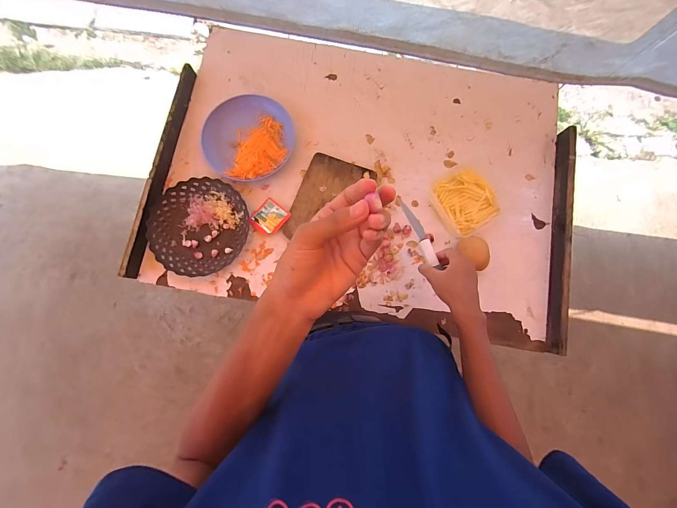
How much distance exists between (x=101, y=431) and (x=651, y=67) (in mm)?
2462

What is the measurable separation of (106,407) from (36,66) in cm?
205.6

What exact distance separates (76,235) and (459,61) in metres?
1.91

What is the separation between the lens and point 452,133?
749 mm

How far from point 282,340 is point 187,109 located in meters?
0.74

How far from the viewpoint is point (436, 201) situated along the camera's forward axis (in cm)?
70.1

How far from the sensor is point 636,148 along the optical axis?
1.63m

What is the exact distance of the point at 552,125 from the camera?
0.75 meters

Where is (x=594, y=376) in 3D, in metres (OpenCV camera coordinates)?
(1.277, 0.613, 1.458)

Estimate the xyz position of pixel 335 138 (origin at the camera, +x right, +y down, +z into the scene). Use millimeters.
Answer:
(-7, -293, 743)

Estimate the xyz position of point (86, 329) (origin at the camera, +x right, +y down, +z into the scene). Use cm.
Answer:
(-129.1, 38.4, 149.3)

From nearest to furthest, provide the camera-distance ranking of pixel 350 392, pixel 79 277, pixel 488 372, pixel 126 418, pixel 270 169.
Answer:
pixel 350 392
pixel 488 372
pixel 270 169
pixel 126 418
pixel 79 277

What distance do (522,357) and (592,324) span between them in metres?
0.37

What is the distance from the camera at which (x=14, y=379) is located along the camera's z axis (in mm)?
1450

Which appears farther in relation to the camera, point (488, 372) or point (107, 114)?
point (107, 114)

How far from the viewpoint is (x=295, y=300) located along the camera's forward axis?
25.5 centimetres

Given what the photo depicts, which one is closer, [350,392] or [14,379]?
[350,392]

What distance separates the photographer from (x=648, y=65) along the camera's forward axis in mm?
813

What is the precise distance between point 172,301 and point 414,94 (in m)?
1.37

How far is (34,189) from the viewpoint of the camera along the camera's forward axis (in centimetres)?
150.1

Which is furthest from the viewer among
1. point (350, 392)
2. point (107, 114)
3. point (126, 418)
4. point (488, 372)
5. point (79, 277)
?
point (107, 114)

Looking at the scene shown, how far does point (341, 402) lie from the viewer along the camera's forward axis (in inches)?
10.91

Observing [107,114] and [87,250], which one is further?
[107,114]
